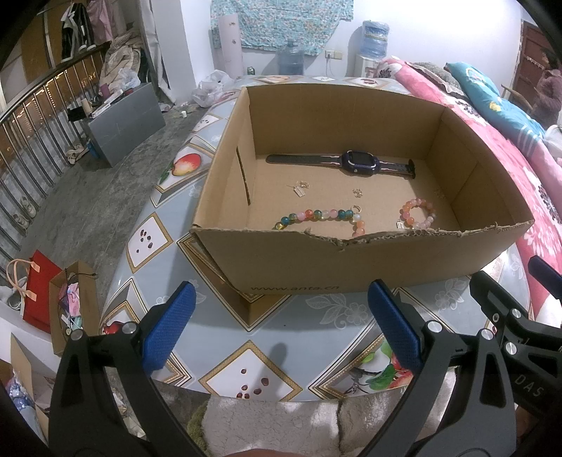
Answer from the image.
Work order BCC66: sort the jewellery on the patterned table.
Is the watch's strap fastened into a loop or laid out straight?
Laid out straight

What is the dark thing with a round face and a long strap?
It is a wristwatch.

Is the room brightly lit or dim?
The room is brightly lit.

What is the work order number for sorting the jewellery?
The work order number is BCC66.

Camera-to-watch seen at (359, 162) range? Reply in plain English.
The camera is 282 millimeters from the watch seen at (359, 162).

